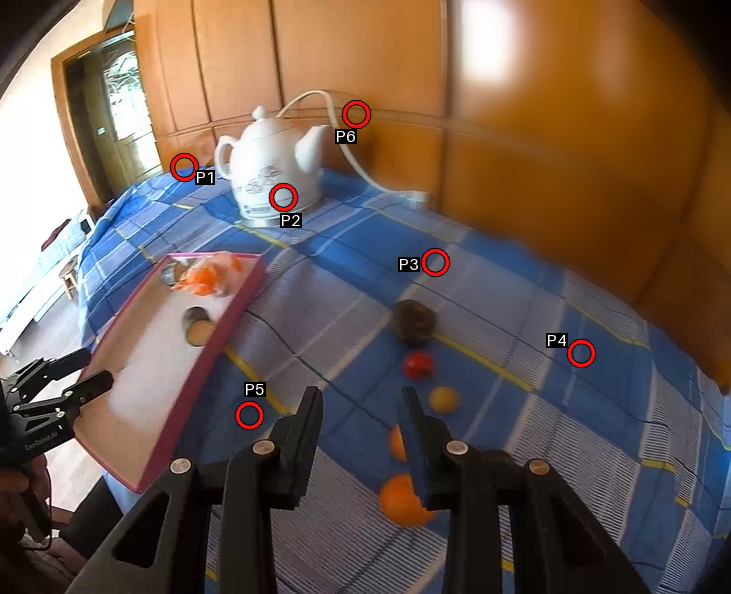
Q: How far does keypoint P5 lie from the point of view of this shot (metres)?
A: 0.221 m.
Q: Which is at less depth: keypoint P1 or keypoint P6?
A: Keypoint P6.
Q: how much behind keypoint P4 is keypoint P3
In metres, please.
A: 0.102 m.
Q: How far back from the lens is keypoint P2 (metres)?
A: 0.400 m.
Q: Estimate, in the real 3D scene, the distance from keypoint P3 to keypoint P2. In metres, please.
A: 0.251 m.
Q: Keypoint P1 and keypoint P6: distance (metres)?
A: 0.999 m.
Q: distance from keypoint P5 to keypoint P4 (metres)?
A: 0.357 m.
